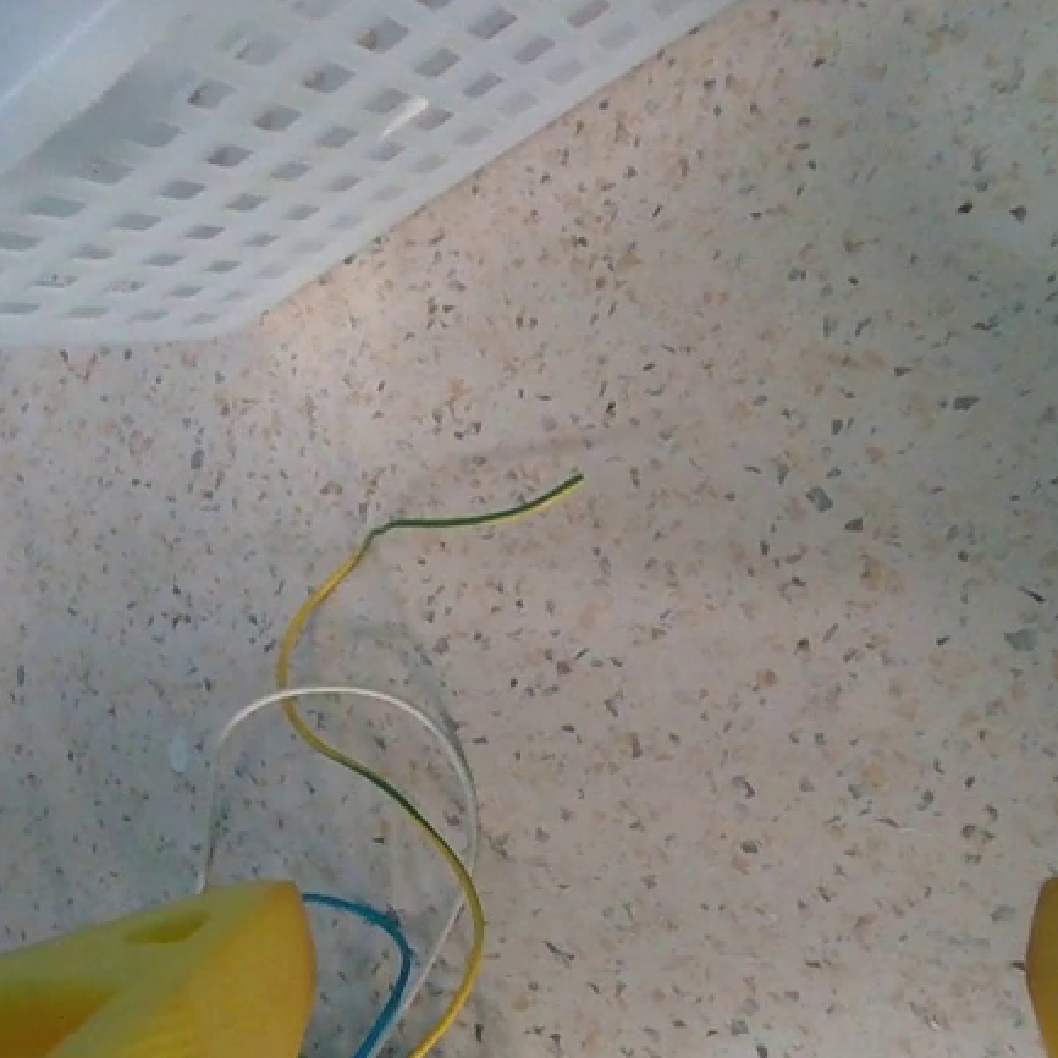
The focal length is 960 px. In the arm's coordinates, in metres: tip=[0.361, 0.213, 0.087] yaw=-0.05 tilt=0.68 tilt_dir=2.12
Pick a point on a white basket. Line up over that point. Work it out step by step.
White basket: pixel (116, 160)
Going straight down, the gripper lands at: (850, 816)
Gap right in the picture ≈ -0.079 m
Gap up in the picture ≈ 0.094 m
Picture right, in the arm's axes = (cos(yaw), sin(yaw)) = (cos(-0.05), sin(-0.05)) = (0.999, -0.050)
Picture up, in the arm's axes = (-sin(yaw), cos(yaw)) = (0.050, 0.999)
Move = gap right × picture right + gap up × picture up = -0.079 × (0.999, -0.050) + 0.094 × (0.050, 0.999) = (-0.074, 0.098) m
New position = tip + move = (0.361, 0.213) + (-0.074, 0.098) = (0.287, 0.311) m
Distance to move = √((-0.074)² + 0.098²) = 0.123 m
Lined up to begin with (within 0.02 m)? 0.123 ≥ 0.02, so no
